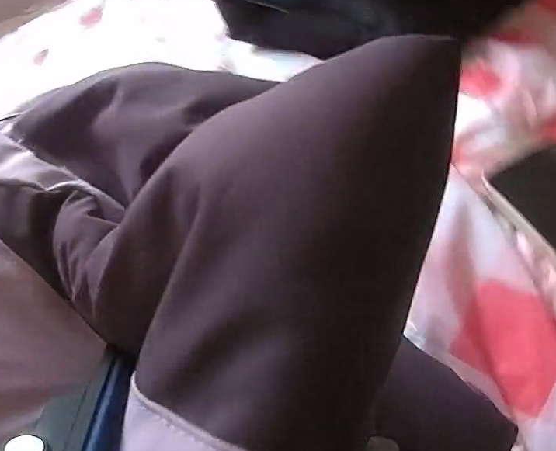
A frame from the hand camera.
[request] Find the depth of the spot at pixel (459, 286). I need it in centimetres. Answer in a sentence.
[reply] The camera sees the spot at pixel (459, 286) at a depth of 23.1 centimetres.
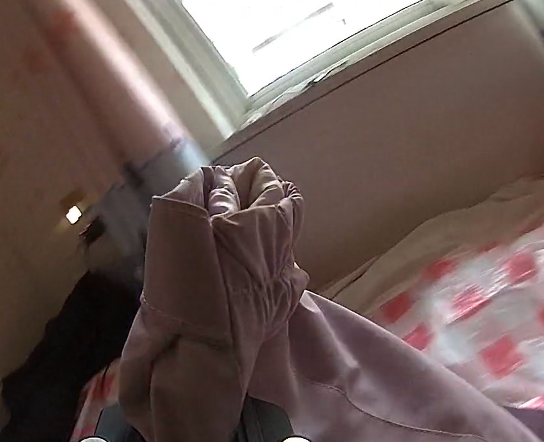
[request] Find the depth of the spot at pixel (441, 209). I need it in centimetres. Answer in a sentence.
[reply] The camera sees the spot at pixel (441, 209) at a depth of 82.3 centimetres.
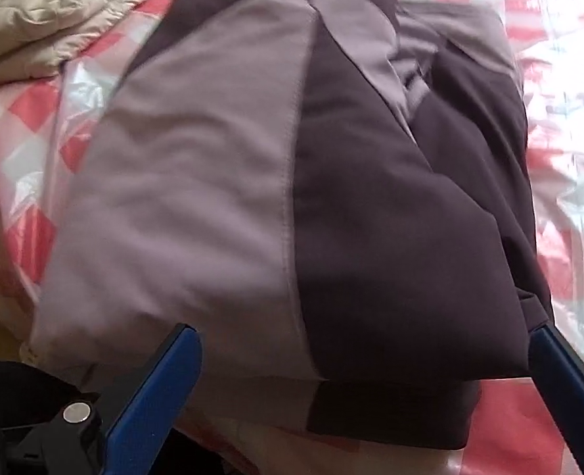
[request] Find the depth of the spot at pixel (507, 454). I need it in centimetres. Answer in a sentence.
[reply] The camera sees the spot at pixel (507, 454) at a depth of 18.8 centimetres.
